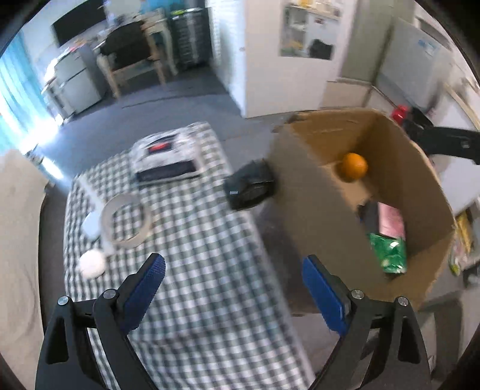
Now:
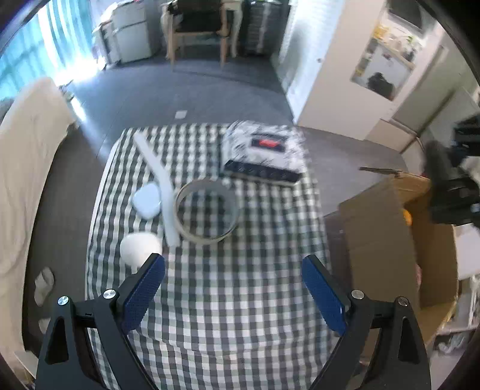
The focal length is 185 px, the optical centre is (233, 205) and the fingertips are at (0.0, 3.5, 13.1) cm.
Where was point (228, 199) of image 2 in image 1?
[143, 205]
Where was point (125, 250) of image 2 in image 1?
[81, 267]
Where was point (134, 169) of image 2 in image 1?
[82, 205]
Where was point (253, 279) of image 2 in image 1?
[173, 268]
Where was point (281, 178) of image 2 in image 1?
[183, 171]
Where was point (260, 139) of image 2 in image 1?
[153, 145]
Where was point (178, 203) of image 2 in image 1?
[107, 220]
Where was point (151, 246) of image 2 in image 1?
[97, 259]
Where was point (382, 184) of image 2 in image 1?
[283, 135]
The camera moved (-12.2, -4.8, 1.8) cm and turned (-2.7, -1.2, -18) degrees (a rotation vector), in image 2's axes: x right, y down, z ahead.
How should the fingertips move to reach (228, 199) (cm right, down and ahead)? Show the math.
In image 1: (143, 205)
Lens distortion: too large to triangulate
Depth by eye ≈ 25.5 cm
Right of the camera = (x − centre x) × depth / focal length = (228 − 233) × 25.5 / 185 = -0.7 cm
Down from the camera = (y − centre y) × depth / focal length = (199 − 205) × 25.5 / 185 = -0.8 cm
From the fingertips = (right, down, depth) − fingertips = (-0.7, -0.8, 25.5) − (0.0, 3.5, 13.1) = (-0.7, -4.3, 12.4) cm
Is that point where the fingertips would close? no
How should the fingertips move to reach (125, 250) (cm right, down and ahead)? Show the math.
In image 1: (81, 267)
Lens distortion: too large to triangulate
Depth by eye ≈ 20.4 cm
Right of the camera ≈ -13.9 cm
Down from the camera ≈ 5.8 cm
From the fingertips = (right, down, depth) − fingertips = (-13.9, 5.8, 20.4) − (0.0, 3.5, 13.1) = (-13.9, 2.3, 7.3) cm
Is that point where the fingertips would close? no
